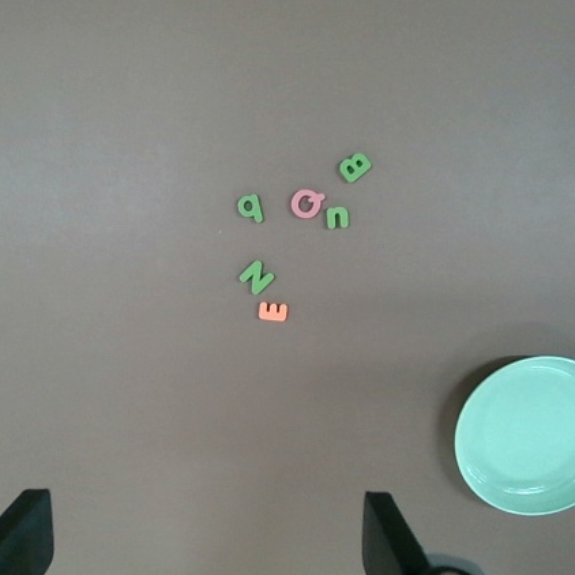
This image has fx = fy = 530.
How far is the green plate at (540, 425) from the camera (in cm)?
65.2
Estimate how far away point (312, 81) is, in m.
0.587
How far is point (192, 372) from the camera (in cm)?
64.4
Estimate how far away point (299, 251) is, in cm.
61.7
